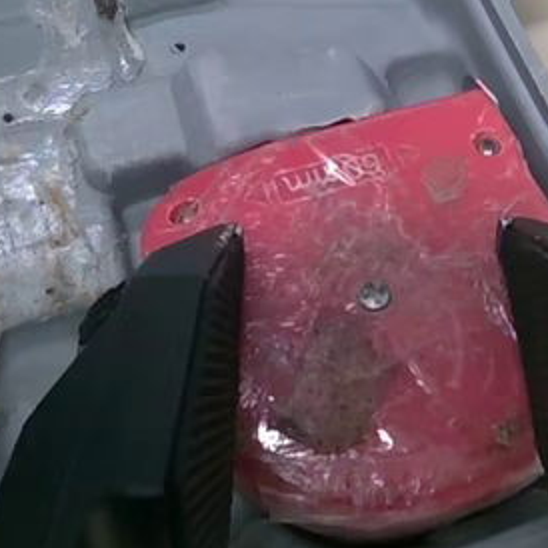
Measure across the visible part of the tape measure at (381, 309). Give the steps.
Actual size ≈ 5.2 cm
Endpoints: (308, 132), (466, 512)
Apparent size = √((466 - 308)² + (512 - 132)²) = 412 px
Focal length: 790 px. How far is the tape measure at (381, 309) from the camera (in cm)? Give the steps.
Depth = focal length × actual size / apparent size = 790 × 5.2 / 412 = 10.0 cm
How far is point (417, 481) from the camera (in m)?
0.09
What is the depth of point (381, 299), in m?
0.10
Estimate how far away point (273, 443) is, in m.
0.09
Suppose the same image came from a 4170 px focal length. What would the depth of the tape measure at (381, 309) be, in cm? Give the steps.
Depth = focal length × actual size / apparent size = 4170 × 5.2 / 412 = 52.6 cm
